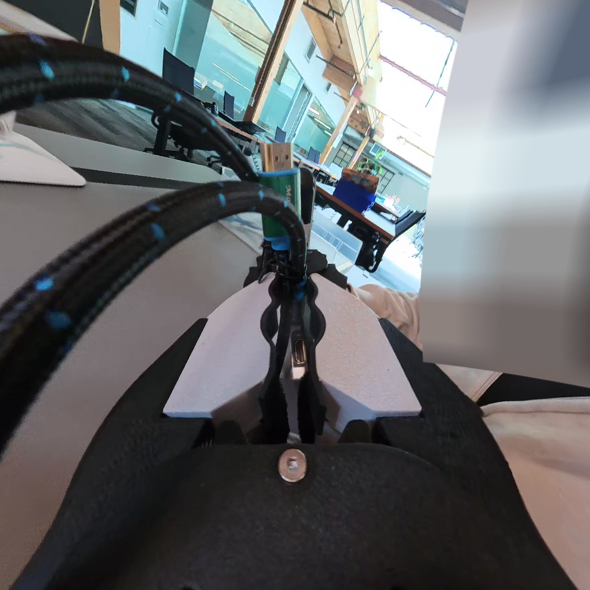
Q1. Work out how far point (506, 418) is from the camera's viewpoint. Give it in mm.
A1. approx. 197 mm

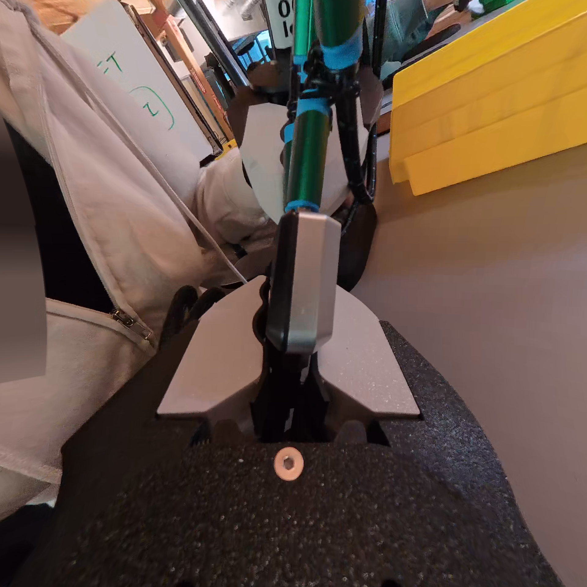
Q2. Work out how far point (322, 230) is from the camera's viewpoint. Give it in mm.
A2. approx. 67 mm

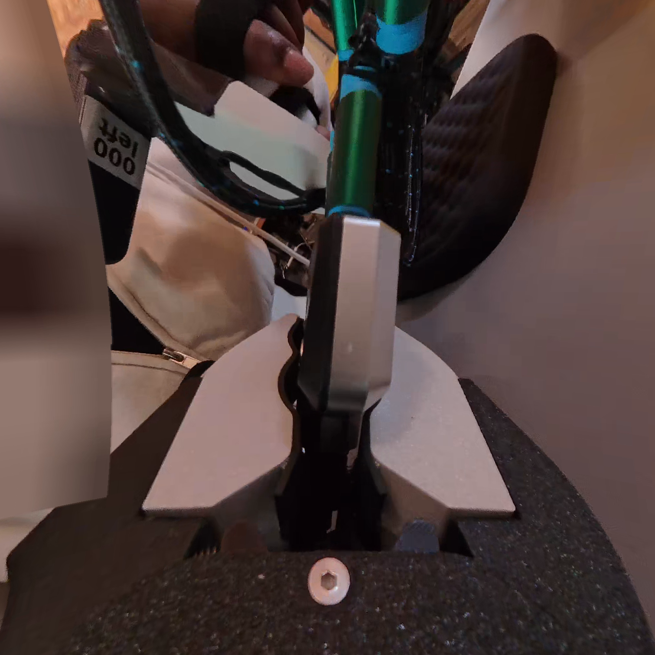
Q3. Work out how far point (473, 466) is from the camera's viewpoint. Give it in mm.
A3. approx. 70 mm

